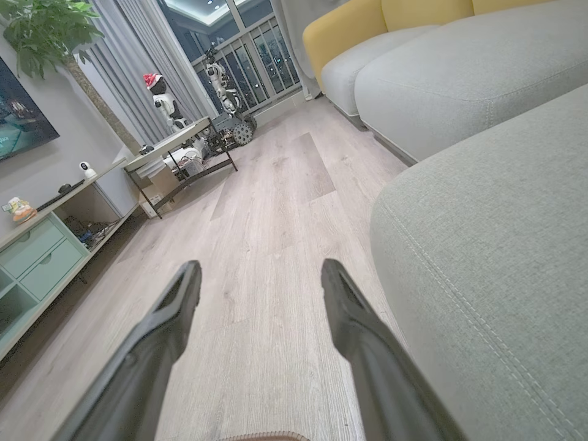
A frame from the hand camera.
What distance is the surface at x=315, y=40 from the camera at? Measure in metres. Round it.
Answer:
~2.52 metres
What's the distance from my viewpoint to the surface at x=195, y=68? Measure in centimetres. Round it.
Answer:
~341 centimetres
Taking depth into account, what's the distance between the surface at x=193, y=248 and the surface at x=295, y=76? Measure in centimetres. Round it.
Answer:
~280 centimetres
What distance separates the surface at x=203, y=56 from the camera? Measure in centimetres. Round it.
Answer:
~340 centimetres
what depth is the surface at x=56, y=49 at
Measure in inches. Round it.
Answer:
~88 inches
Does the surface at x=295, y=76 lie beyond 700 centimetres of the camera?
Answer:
No
